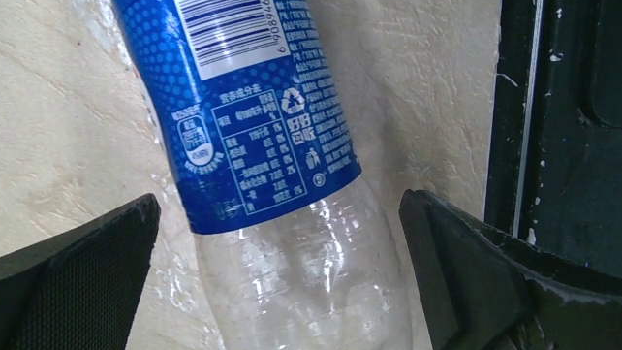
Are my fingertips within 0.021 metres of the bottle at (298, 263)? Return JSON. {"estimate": false}
